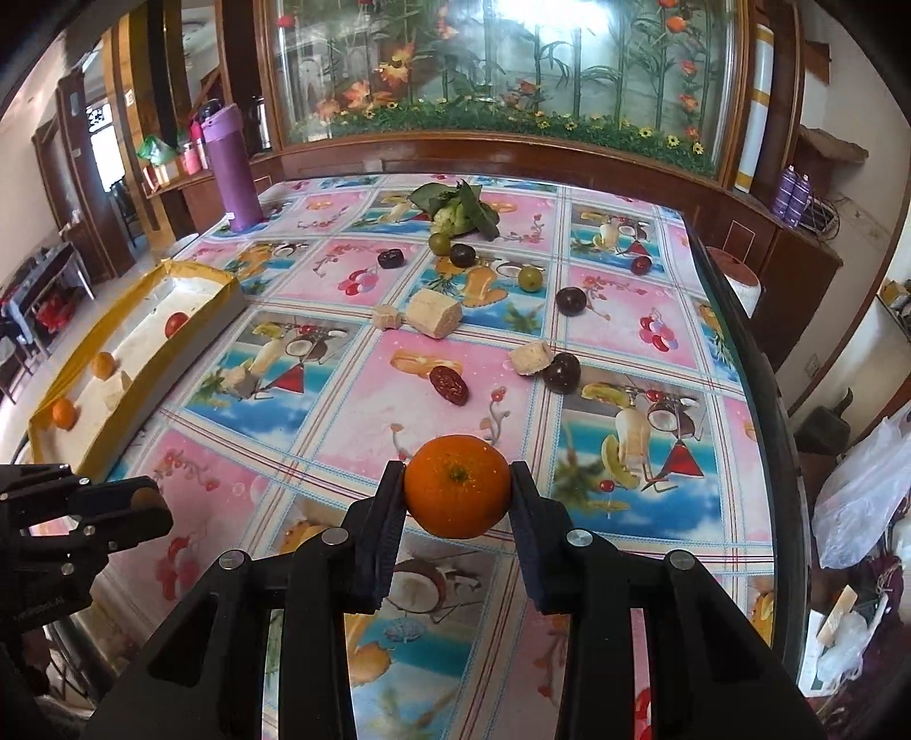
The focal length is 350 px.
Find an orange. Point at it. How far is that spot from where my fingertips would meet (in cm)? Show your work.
Where the fingertips would meet: at (455, 476), depth: about 12.9 cm
Orange: at (456, 479), depth: about 10.1 cm
Forward = object depth - fingertip depth = 10.1 - 12.9 = -2.8 cm
Right of the fingertips: about 0.0 cm
Down from the fingertips: about -0.7 cm
Straight-line distance = sqrt(forward^2 + right^2 + down^2) = sqrt((-2.8)^2 + 0.0^2 + (-0.7)^2) = 2.9 cm
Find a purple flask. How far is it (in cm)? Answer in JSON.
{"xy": [222, 132], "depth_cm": 34.5}
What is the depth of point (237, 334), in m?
0.291
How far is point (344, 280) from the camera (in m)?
0.337
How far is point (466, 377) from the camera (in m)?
0.250
